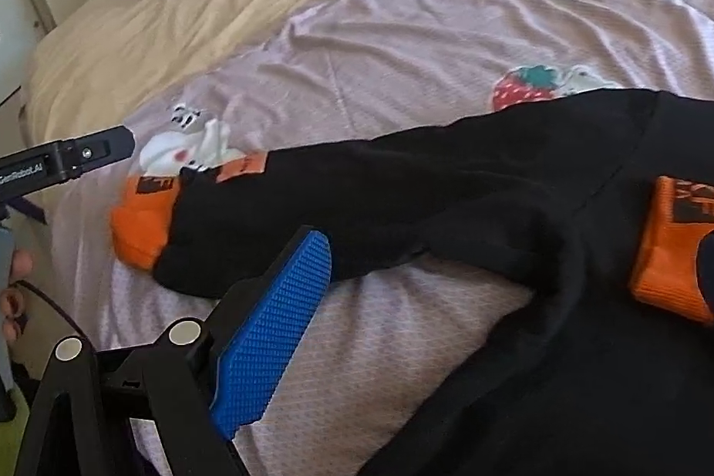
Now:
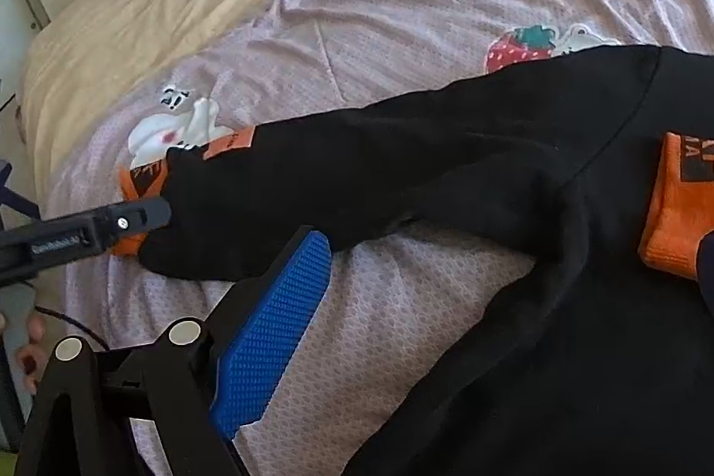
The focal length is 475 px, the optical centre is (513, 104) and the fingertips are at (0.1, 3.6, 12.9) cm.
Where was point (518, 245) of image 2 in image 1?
[518, 277]
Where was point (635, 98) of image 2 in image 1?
[631, 141]
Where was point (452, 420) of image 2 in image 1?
[455, 435]
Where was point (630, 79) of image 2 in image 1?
[627, 122]
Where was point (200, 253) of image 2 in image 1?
[212, 272]
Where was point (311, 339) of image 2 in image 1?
[323, 357]
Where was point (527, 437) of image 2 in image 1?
[523, 452]
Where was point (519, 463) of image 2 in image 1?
[516, 475]
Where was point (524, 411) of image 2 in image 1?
[522, 429]
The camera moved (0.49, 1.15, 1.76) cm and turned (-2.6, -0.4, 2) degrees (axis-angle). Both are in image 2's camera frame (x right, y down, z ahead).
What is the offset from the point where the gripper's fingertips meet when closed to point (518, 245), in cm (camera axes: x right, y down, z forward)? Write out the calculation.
In image 1: (518, 277)
Lens distortion: small
Corrected for the turn = (518, 277) rotated by (2.6, 0.4, -2) degrees = (527, 253)
Disparity in x = 527 − 518 = 9 px, too small to triangulate
Depth by eye ≈ 21.9 cm
Right of the camera ≈ 0.2 cm
Down from the camera ≈ 6.7 cm
Offset = (right, down, depth) − fingertips = (0.2, 6.7, 21.9) − (0.1, 3.6, 12.9) = (0.1, 3.1, 9.0) cm
Between the fingers? no
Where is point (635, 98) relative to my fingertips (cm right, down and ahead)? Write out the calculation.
In image 1: (631, 141)
Lens distortion: too large to triangulate
Depth by eye ≈ 28.5 cm
Right of the camera ≈ 7.5 cm
Down from the camera ≈ -0.4 cm
Offset = (right, down, depth) − fingertips = (7.5, -0.4, 28.5) − (0.1, 3.6, 12.9) = (7.4, -4.0, 15.6) cm
Between the fingers? no
